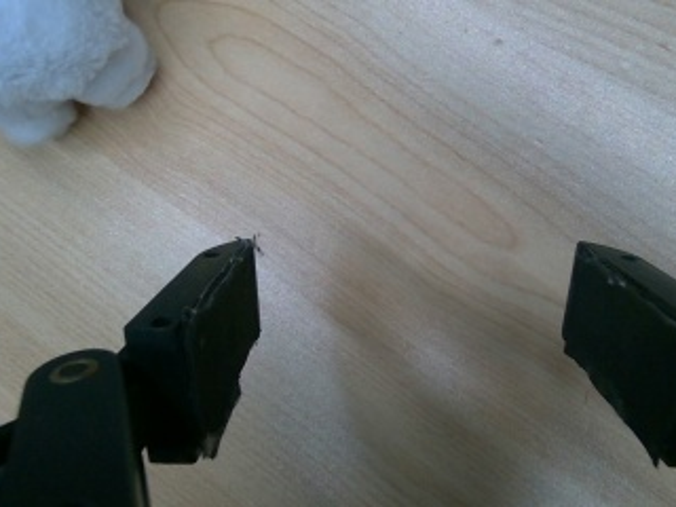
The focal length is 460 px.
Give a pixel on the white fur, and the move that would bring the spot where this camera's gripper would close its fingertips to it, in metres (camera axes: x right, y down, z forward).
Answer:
(26, 64), offset (-0.086, -0.048, -0.005)

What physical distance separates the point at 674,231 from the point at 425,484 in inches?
3.60

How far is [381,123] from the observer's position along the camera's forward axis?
0.408ft

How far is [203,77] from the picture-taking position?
0.137 metres

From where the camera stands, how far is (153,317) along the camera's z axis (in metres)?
0.070

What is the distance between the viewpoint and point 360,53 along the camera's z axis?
12.6 cm

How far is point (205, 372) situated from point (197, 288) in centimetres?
1.4

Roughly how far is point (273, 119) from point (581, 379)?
10.8cm

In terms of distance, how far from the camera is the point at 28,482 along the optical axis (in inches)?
1.94

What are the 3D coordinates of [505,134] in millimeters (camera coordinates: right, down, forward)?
(44, -31, 117)

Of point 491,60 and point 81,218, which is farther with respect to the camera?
point 81,218

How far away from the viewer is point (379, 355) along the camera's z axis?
0.409 ft

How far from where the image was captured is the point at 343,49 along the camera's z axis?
0.127m

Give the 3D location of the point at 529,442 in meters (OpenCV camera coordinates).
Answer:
(0.050, 0.049, 0.115)

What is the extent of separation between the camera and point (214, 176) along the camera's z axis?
5.35 inches

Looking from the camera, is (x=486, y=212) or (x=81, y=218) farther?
(x=81, y=218)

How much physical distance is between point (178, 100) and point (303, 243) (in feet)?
0.187

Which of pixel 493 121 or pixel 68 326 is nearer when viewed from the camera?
pixel 493 121
